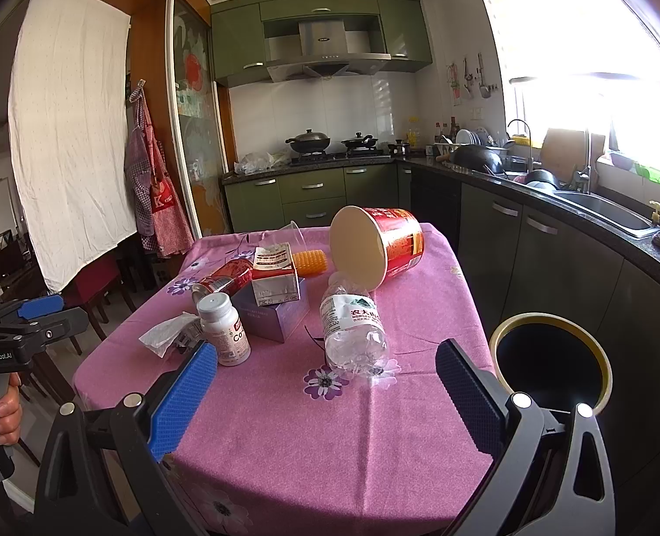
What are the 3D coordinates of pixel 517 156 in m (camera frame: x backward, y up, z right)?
(-1.131, 0.618, 1.045)

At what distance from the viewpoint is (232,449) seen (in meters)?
0.191

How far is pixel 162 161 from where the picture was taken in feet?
3.801

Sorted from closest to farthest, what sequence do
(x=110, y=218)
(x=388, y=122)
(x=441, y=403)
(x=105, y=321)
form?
(x=441, y=403) < (x=110, y=218) < (x=105, y=321) < (x=388, y=122)

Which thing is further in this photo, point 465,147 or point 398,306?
point 465,147

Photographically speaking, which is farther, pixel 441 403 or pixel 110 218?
pixel 110 218

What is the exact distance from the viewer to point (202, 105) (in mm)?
1448

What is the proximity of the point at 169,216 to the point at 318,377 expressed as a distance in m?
1.366

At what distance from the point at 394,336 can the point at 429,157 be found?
186.1cm

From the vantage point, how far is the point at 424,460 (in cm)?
16.8

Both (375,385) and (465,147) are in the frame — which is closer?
(375,385)

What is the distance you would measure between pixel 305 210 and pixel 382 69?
4.873 feet

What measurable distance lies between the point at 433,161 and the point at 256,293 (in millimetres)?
1511

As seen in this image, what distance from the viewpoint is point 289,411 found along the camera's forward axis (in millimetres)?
231

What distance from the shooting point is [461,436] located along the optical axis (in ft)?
0.589

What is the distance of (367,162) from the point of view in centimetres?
180.2

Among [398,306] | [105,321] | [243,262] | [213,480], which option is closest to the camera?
[213,480]

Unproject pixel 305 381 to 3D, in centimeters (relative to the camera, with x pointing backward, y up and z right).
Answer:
(-26.5, -12.0, -2.5)

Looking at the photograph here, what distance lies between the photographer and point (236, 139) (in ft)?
6.887

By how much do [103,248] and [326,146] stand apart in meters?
1.685

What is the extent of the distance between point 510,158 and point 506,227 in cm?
61.9

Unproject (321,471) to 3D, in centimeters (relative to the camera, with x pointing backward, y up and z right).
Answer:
(-17.1, -16.4, -0.6)

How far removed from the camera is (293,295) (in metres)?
0.307
